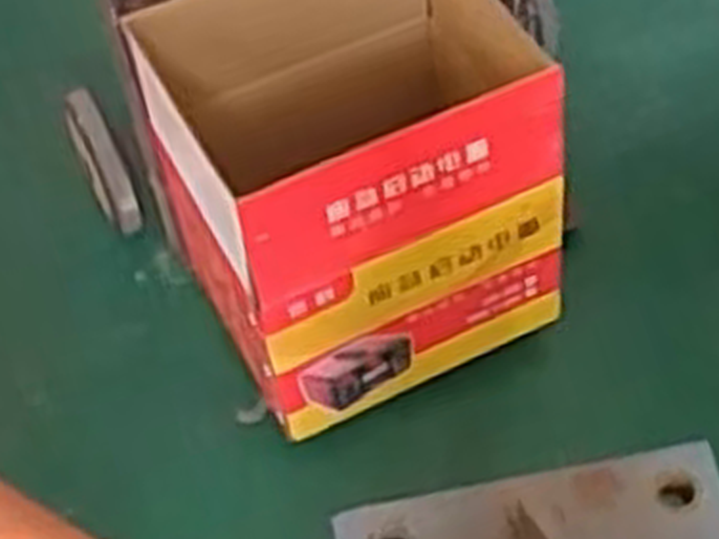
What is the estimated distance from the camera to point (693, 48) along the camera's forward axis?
6.502ft

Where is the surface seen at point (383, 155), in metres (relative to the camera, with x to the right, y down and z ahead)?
(0.024, -0.107, 1.317)

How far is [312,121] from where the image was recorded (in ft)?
5.392

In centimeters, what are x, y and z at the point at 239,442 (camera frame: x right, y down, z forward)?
(-14.8, 21.6, 170.6)

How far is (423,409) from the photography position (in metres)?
1.702

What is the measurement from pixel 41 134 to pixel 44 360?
299 millimetres

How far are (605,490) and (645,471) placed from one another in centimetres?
2.3

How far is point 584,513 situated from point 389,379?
86.3 cm

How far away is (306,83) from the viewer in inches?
63.47

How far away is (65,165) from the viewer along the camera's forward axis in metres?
1.844

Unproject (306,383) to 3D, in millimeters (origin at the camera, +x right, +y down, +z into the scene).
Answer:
(-56, 125, 1497)

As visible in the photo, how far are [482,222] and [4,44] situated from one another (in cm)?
78.0

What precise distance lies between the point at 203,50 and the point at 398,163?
33.4 cm

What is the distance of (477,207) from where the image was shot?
143.0 cm

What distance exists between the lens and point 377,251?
55.06 inches

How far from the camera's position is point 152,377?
176.4cm

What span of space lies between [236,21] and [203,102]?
0.103m

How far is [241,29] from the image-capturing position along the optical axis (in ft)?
5.079
